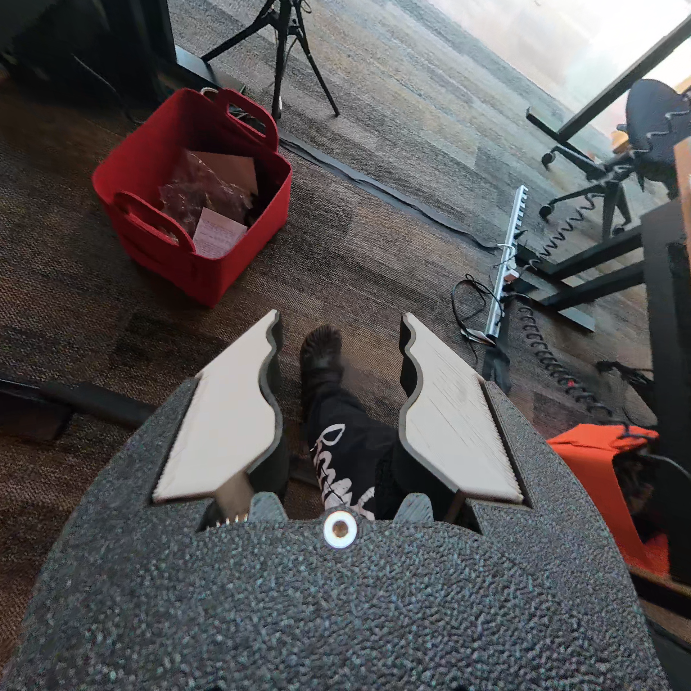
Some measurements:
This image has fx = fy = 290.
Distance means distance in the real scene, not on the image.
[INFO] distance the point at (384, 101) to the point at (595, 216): 1.5 metres
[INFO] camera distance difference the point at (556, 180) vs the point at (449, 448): 1.7 metres
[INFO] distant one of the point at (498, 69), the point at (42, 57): the point at (498, 69)
